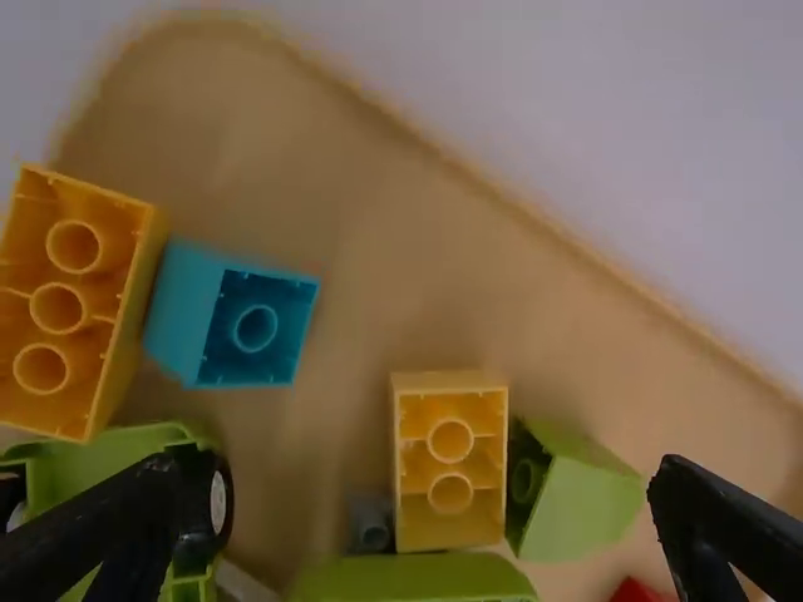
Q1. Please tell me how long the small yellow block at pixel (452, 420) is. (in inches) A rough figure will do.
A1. 2in

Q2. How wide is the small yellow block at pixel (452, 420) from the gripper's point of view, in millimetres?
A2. 32mm

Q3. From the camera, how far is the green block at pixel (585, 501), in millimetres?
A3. 137mm

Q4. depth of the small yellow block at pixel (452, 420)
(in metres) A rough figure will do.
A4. 0.14m

